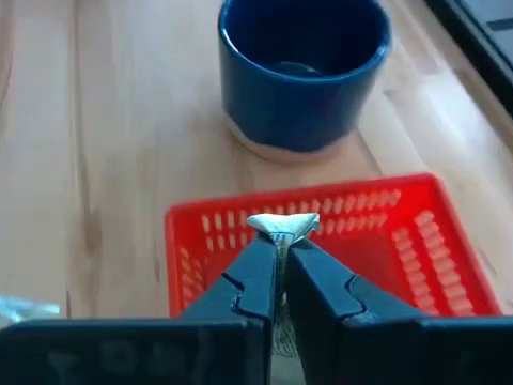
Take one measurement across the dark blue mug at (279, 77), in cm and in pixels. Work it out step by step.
Actual size ≈ 9.2 cm
Edges: (221, 77), (374, 77)
Size in the image = 374 - 221 = 153 px
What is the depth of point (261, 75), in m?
0.19
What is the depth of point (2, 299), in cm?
20.1
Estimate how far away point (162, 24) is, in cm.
32.9
